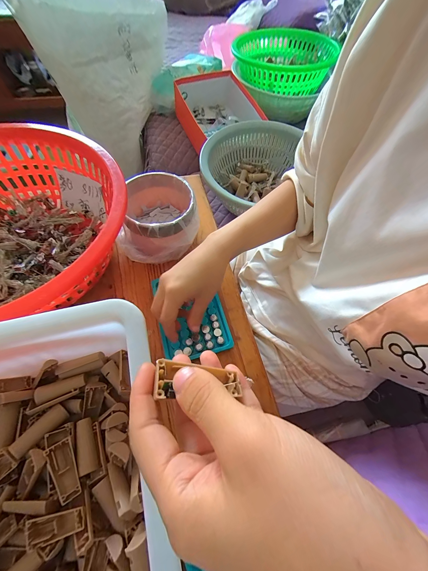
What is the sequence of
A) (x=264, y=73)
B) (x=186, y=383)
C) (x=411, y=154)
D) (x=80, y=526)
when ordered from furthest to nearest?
(x=264, y=73), (x=80, y=526), (x=411, y=154), (x=186, y=383)

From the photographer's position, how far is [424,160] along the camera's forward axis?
16.4cm

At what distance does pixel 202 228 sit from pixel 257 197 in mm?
195

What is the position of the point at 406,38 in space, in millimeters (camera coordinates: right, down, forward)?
(138, -176, 162)

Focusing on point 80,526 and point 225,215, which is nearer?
point 80,526

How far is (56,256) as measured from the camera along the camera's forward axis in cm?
33.5

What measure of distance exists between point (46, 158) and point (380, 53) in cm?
44.6

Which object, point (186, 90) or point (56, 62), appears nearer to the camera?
point (56, 62)

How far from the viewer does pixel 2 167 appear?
0.367 m

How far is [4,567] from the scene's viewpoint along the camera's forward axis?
198 millimetres

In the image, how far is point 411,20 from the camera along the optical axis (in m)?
0.157

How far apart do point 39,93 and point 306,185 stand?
1.665 meters

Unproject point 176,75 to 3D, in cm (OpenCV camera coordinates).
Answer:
(-11.7, -64.7, 69.8)

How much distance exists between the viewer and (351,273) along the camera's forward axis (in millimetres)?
237

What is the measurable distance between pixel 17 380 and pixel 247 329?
0.293 meters

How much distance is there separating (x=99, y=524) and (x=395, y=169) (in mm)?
398

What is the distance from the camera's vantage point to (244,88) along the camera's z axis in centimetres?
68.0

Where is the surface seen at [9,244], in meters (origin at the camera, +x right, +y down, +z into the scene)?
(-0.303, -0.060, 0.335)

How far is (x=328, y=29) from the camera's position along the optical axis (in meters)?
0.699

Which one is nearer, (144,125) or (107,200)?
(107,200)

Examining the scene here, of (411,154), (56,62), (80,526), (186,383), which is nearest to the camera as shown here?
(186,383)

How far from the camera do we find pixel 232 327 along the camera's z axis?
1.136 feet

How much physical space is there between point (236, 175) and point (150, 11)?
1.604ft
